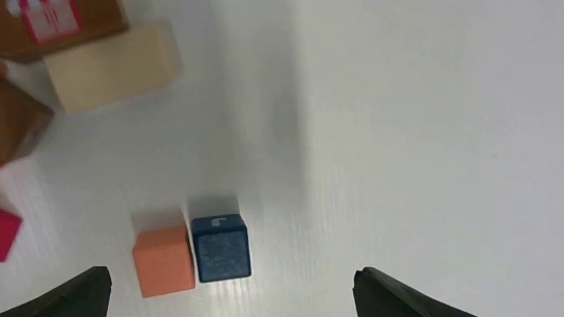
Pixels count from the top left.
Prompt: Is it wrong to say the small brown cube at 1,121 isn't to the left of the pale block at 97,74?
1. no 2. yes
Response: 2

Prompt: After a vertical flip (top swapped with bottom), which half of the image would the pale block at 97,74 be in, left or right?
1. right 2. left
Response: 2

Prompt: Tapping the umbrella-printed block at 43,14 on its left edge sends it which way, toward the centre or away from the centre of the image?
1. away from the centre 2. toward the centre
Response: 2

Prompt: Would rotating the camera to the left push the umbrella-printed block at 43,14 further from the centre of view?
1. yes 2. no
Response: 2

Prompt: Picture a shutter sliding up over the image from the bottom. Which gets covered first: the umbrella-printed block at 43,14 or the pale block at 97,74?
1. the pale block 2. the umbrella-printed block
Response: 1

